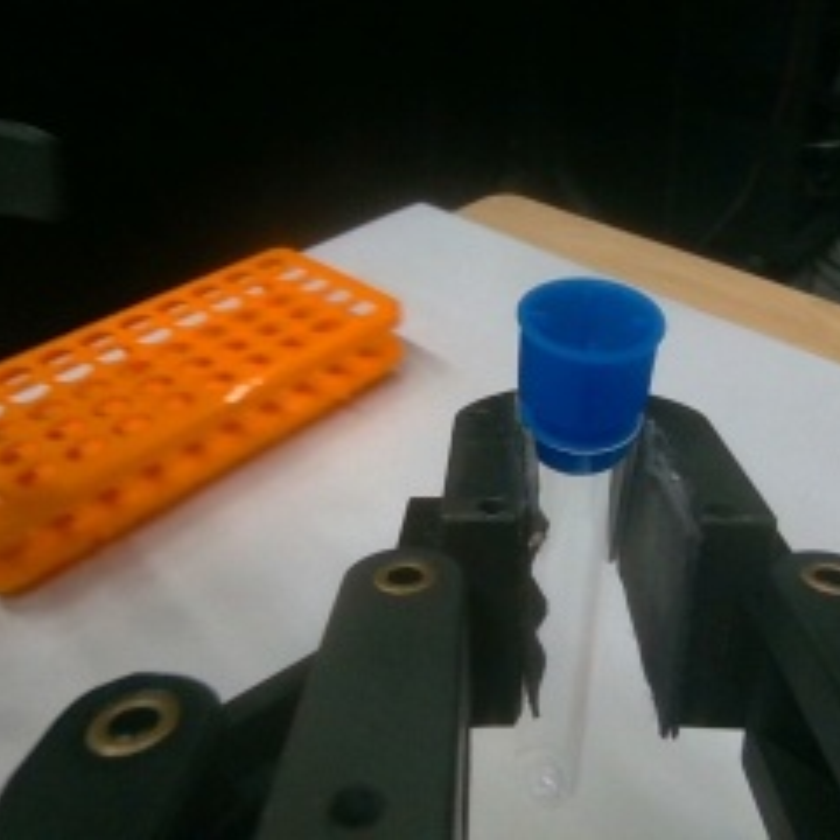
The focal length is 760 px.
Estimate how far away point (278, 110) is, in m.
1.216
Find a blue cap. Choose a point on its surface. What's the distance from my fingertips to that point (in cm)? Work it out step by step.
Where the fingertips would meet: at (559, 463), depth ≈ 11.2 cm
Blue cap: at (589, 323), depth ≈ 7.3 cm
Forward = object depth - fingertip depth = 7.3 - 11.2 = -3.9 cm
Right of the fingertips ≈ 0.0 cm
Down from the fingertips ≈ -1.6 cm
Total distance = √(forward² + right² + down²) = √((-3.9)² + 0.0² + (-1.6)²) = 4.2 cm
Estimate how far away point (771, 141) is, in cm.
145.0
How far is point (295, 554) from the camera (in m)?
0.345
